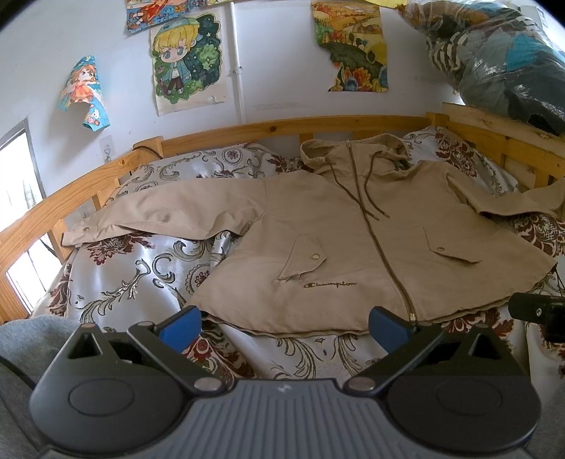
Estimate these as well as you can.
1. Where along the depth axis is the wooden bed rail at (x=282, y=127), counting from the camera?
815 mm.
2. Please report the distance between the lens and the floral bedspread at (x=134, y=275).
346 mm.
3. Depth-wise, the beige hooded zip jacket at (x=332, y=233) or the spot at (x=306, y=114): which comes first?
The beige hooded zip jacket at (x=332, y=233).
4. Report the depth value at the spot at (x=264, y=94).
807 mm.
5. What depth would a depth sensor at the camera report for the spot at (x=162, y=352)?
73 mm.
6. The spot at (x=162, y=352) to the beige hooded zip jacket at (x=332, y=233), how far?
496 mm.
